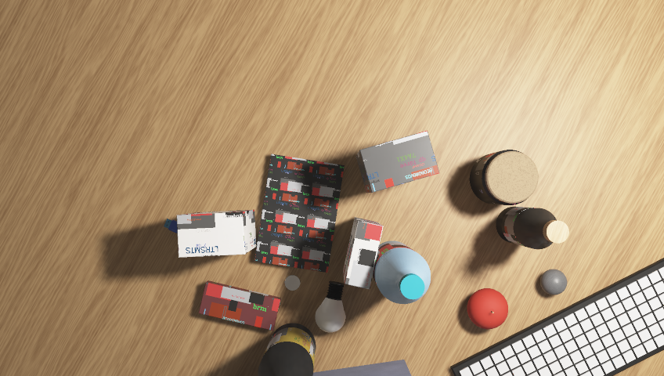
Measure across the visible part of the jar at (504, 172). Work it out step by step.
Real size ≈ 7.9 cm
Edges: (504, 150), (504, 204)
Size in the image = 204 − 150 = 54 px
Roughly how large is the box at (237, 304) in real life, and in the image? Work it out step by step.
Real size ≈ 12.2 cm
Edges: (203, 296), (277, 314)
Size in the image = √((277 − 203)² + (314 − 296)²) = 76 px
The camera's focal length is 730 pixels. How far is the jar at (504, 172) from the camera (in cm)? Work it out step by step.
Depth = focal length × real size / size in the image = 730 × 7.9 / 54 = 106.8 cm
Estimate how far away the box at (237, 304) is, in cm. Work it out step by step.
Depth = focal length × real size / size in the image = 730 × 12.2 / 76 = 117.2 cm
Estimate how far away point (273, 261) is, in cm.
118.0
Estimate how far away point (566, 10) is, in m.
1.200
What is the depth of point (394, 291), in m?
0.972
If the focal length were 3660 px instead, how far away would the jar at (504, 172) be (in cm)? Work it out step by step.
Depth = focal length × real size / size in the image = 3660 × 7.9 / 54 = 535.4 cm
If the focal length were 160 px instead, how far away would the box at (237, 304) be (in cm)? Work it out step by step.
Depth = focal length × real size / size in the image = 160 × 12.2 / 76 = 25.7 cm
